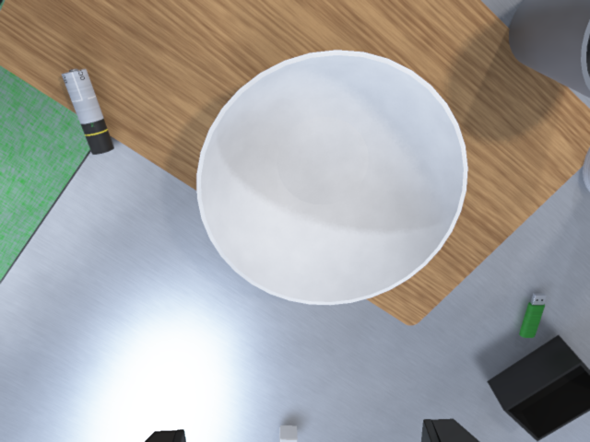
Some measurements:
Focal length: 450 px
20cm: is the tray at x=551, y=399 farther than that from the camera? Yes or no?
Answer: yes
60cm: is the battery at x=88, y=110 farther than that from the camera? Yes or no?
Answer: no
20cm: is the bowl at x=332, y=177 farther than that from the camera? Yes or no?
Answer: yes
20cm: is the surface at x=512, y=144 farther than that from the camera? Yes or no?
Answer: yes
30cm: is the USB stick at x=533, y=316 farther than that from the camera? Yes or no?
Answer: yes
